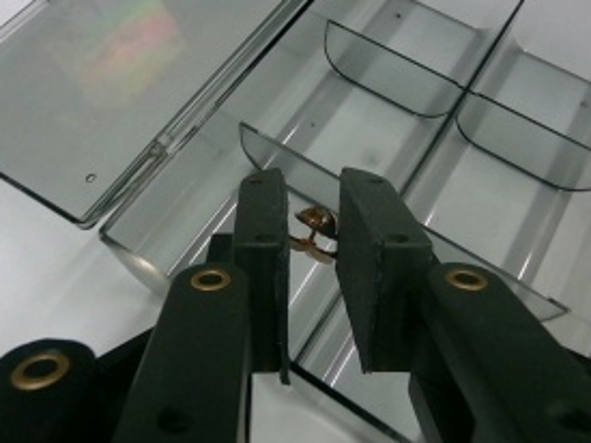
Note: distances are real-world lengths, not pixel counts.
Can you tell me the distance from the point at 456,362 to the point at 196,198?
4.83 inches

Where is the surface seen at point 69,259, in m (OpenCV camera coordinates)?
(-0.082, 0.014, 0.166)

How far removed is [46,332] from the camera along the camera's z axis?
155mm

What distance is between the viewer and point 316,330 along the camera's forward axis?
0.156 meters

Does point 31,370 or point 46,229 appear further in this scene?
point 46,229

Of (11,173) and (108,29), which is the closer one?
(11,173)

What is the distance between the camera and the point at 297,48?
0.177 m

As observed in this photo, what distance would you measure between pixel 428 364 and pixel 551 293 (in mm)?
113

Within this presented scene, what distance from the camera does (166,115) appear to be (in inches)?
7.57

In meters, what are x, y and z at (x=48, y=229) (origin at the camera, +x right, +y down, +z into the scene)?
(-0.093, 0.003, 0.171)

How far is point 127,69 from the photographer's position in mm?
202

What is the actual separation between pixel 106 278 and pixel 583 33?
21.0 centimetres

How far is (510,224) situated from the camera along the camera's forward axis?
7.04 inches

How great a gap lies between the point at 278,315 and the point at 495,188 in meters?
0.132

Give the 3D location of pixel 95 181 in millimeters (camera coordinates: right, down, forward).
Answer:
(-78, -16, 179)

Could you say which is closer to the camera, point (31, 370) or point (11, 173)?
point (31, 370)

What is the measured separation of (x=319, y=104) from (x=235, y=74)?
0.056 meters

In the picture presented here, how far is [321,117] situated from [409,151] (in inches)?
1.51

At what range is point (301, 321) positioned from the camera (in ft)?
0.515

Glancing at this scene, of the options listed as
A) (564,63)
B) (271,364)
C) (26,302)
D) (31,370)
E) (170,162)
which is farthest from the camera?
(564,63)

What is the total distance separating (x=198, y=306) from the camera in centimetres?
7.1

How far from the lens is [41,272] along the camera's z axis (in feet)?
0.537

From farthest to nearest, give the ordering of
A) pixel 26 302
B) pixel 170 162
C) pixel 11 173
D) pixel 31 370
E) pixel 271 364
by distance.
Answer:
pixel 11 173 > pixel 26 302 > pixel 170 162 > pixel 271 364 > pixel 31 370
